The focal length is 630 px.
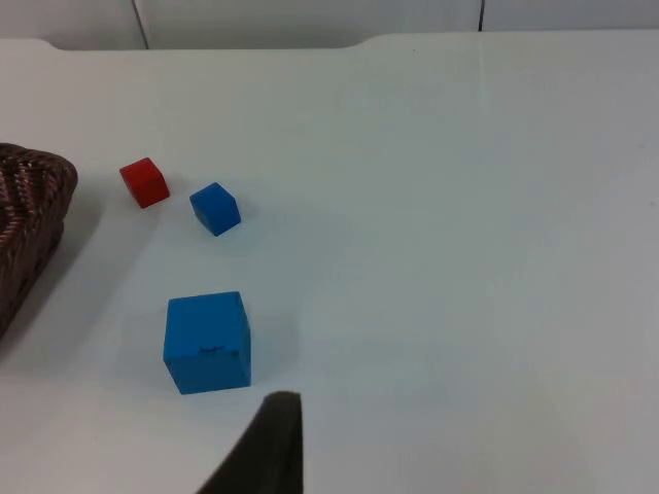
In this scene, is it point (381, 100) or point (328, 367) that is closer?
point (328, 367)

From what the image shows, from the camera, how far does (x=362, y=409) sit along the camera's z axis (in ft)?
1.397

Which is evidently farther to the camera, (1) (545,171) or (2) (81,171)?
(2) (81,171)

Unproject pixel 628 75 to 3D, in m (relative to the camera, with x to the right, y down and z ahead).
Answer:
(0.308, -0.195, 0.651)

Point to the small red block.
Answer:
(145, 182)

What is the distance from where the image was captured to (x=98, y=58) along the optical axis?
740 millimetres

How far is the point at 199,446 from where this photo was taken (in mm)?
417

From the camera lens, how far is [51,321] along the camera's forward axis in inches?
19.36

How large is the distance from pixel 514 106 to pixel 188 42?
1.296ft

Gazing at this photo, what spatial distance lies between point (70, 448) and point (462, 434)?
259 mm

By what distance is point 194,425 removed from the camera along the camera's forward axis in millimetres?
426

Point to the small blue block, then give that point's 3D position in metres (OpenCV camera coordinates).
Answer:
[215,207], at (-0.094, -0.048, 0.525)

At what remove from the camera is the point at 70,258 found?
21.04 inches

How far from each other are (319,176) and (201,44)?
0.300m

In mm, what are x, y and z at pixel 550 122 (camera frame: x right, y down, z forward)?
(214, -137, 610)

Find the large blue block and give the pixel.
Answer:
[207,342]

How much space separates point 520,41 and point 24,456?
0.630m

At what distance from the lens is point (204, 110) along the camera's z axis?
2.167ft

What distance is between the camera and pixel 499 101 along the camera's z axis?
0.638 m

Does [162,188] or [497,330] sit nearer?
[497,330]
